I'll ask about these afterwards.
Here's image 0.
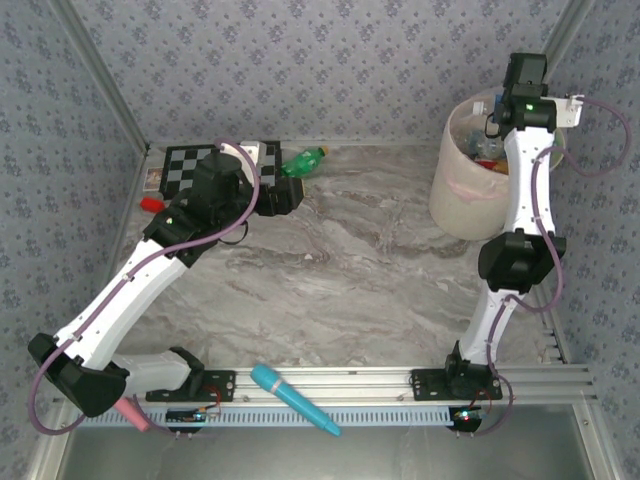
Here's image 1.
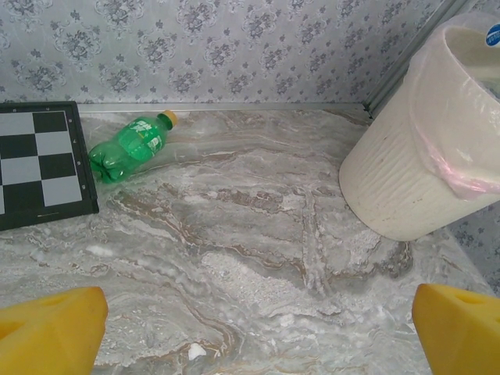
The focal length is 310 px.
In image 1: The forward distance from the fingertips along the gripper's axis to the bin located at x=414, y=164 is 36 cm.
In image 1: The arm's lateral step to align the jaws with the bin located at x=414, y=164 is 23 cm right.
